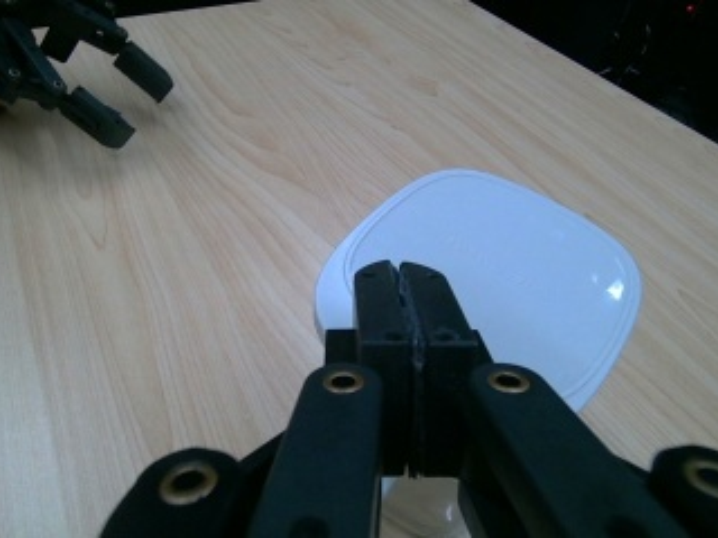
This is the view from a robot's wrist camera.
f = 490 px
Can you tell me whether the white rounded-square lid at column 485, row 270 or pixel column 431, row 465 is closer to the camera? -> pixel column 431, row 465
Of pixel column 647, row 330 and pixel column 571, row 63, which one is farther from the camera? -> pixel column 571, row 63
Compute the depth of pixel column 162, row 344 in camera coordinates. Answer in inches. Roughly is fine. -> 9
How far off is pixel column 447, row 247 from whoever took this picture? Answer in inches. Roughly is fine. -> 7
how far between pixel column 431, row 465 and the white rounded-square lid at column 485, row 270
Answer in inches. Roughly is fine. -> 4
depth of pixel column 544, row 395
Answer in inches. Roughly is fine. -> 3
